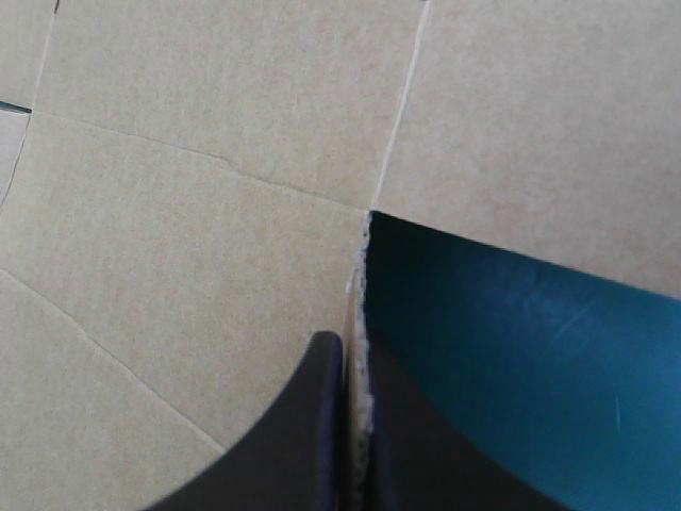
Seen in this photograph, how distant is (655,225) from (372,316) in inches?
3.92

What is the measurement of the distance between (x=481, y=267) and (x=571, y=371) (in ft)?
0.143

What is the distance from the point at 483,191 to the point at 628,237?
0.153 ft

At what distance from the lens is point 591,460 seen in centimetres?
16.3

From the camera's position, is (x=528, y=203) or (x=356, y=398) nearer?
(x=356, y=398)

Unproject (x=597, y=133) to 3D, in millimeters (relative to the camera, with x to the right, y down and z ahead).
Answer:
(83, -31, 171)

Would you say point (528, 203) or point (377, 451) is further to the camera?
point (528, 203)

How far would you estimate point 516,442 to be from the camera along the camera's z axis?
0.174m

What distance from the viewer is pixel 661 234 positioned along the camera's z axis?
16.0 cm

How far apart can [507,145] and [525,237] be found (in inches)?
1.30

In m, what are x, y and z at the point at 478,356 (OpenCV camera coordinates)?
(0.048, 0.044, 0.184)

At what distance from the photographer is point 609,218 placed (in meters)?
0.166

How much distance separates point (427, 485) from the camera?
0.064 metres

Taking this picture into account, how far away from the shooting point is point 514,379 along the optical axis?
17.7 centimetres

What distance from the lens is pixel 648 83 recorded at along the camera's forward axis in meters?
0.167

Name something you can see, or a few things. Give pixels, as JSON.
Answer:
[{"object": "box", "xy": [214, 213]}]

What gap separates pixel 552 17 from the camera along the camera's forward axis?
0.184 metres

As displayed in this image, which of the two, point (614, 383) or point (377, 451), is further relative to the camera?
point (614, 383)
